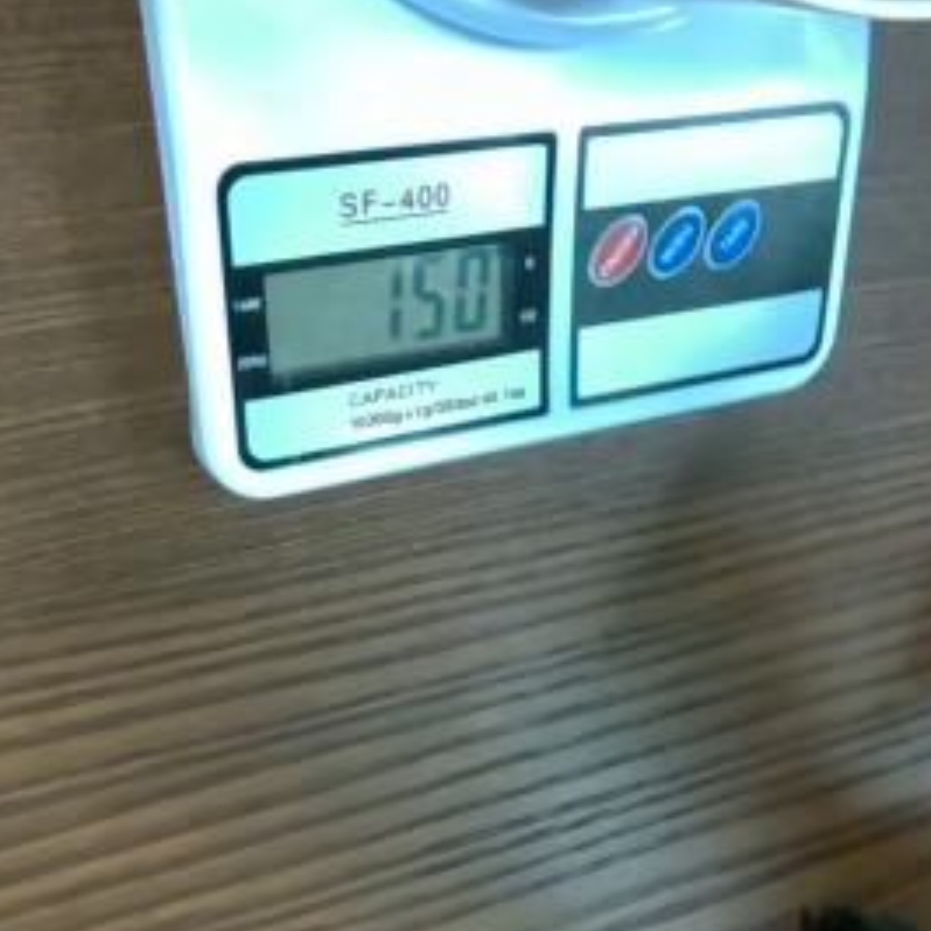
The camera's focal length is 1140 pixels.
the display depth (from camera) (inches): 8.4
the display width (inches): 0.7
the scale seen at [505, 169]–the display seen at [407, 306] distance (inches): 1.2
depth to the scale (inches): 8.3
